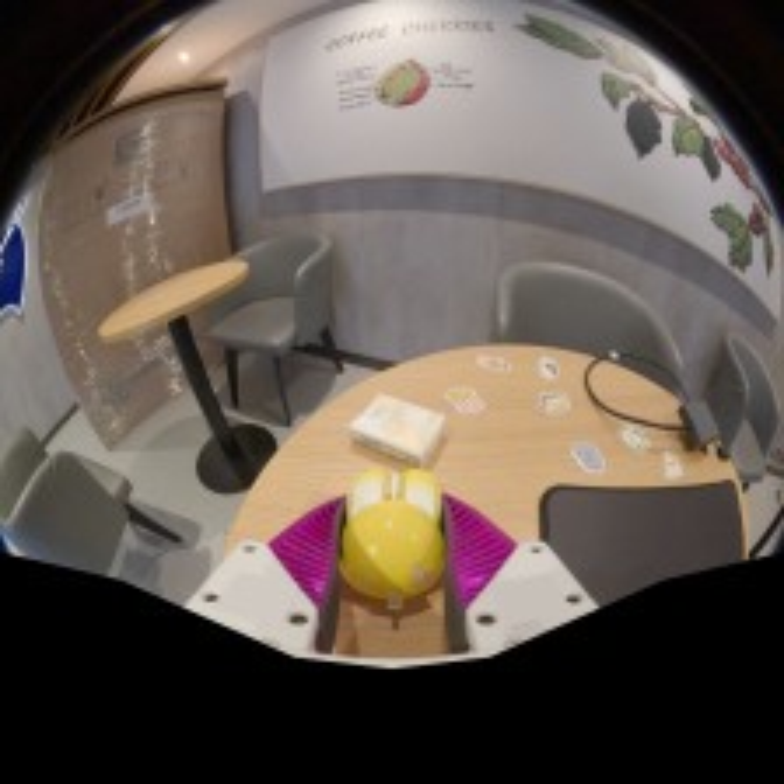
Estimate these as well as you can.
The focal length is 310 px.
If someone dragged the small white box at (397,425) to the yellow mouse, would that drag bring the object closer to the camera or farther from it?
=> closer
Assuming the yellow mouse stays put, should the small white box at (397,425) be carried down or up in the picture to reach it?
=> down
